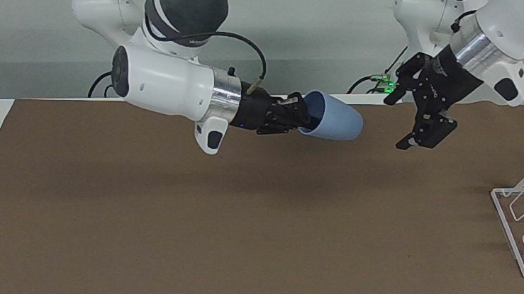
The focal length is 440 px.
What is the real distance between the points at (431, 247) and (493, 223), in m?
0.171
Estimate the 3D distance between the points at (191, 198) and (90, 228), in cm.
23.6
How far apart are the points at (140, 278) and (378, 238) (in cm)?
53.3
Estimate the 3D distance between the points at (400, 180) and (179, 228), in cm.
55.2
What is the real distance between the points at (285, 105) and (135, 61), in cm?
24.6
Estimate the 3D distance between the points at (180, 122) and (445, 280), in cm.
77.7
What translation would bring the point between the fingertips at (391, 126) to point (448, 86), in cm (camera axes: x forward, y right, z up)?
-12.5, 4.6, 3.9
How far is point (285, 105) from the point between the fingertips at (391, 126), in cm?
18.3
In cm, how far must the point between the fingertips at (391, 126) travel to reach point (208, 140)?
30.8
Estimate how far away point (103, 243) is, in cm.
97.2
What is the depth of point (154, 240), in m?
0.981
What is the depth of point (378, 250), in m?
0.976
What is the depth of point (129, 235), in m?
0.988
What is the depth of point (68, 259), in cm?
94.7
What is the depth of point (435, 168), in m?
1.106
